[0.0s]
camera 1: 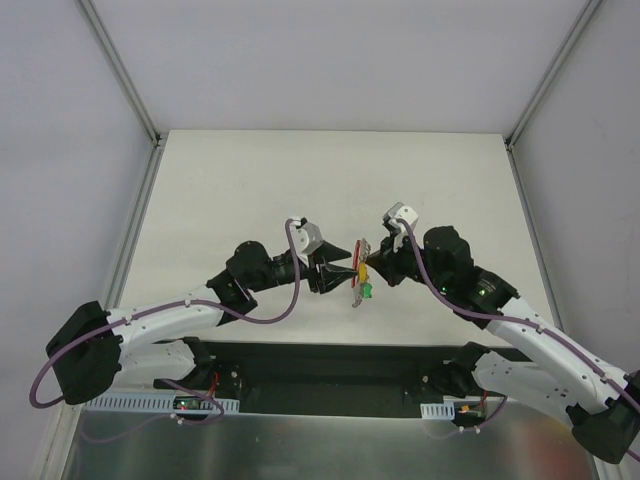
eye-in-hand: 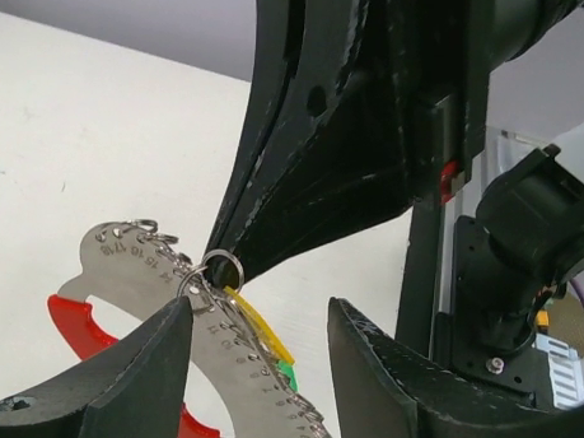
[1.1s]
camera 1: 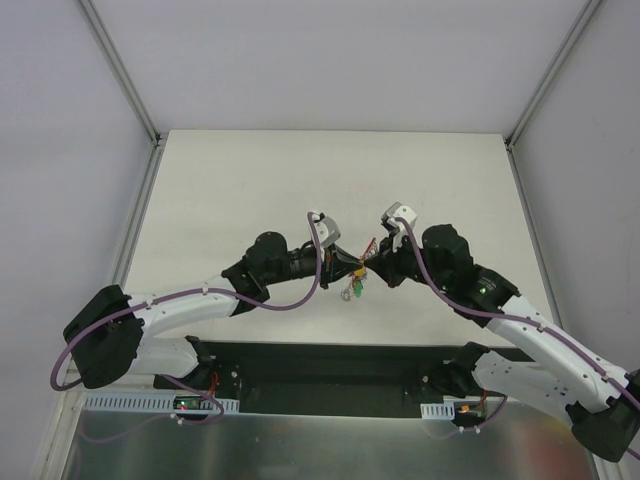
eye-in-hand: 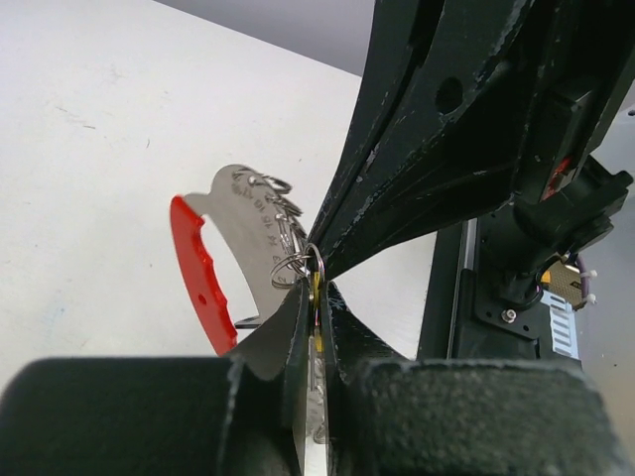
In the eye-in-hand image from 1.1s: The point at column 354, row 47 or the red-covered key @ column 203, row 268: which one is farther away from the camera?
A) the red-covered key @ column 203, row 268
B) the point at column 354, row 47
B)
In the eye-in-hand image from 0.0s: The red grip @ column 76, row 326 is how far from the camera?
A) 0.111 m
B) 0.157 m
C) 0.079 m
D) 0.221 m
D)
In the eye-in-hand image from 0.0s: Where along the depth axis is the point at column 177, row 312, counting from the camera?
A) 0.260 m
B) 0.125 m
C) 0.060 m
B)
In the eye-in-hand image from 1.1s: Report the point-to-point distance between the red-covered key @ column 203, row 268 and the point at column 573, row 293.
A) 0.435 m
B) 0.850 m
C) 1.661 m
A)
